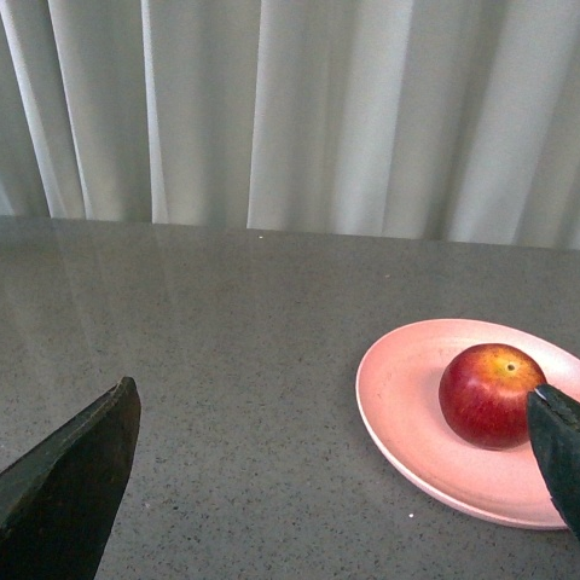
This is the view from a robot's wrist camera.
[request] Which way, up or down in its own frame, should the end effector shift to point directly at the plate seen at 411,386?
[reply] down
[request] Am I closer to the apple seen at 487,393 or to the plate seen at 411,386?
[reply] apple
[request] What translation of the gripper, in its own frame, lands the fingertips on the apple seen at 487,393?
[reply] right 13.9 cm, then down 16.6 cm, then forward 19.0 cm
